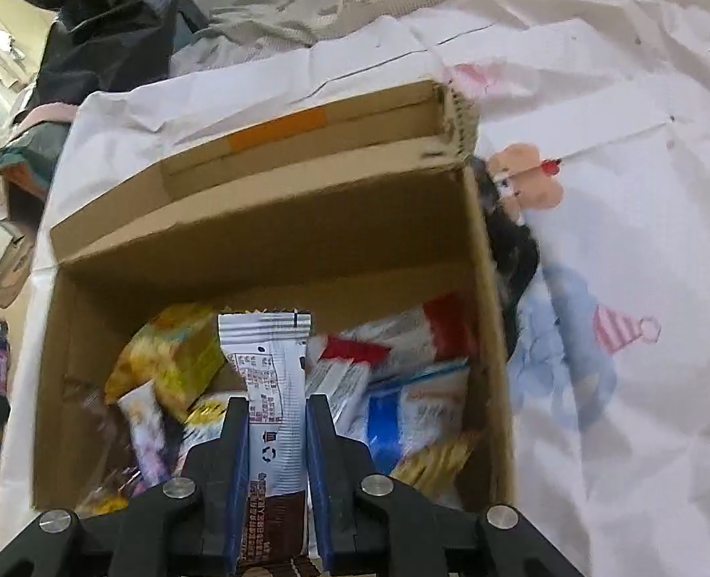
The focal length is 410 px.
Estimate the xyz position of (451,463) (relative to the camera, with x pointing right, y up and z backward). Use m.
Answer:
(0.041, -0.069, -0.151)

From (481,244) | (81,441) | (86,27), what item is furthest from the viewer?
(86,27)

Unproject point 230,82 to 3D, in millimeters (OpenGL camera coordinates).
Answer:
(-206, 371, -641)

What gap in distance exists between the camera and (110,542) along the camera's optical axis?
0.056 meters

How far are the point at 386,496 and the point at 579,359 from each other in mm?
220

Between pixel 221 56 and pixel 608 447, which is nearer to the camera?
pixel 608 447

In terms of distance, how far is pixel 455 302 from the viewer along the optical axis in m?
0.252

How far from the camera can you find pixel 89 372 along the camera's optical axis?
0.838ft

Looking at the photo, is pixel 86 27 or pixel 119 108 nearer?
pixel 119 108

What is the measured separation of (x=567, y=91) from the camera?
383mm

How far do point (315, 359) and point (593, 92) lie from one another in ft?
1.373

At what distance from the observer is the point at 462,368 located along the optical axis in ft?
0.775

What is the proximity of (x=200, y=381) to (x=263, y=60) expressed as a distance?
2.323 feet

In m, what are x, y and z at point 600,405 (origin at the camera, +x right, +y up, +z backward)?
(0.158, -0.069, -0.217)

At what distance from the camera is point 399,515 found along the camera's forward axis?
70 mm

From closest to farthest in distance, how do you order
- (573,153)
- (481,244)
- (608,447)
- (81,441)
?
(481,244) < (608,447) < (81,441) < (573,153)

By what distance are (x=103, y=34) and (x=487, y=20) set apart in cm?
71.2

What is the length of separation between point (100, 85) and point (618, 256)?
776mm

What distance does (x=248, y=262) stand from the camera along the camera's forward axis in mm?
260

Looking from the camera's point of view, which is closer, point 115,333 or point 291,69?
point 115,333

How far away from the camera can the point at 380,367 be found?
0.773ft

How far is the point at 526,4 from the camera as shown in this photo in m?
0.517
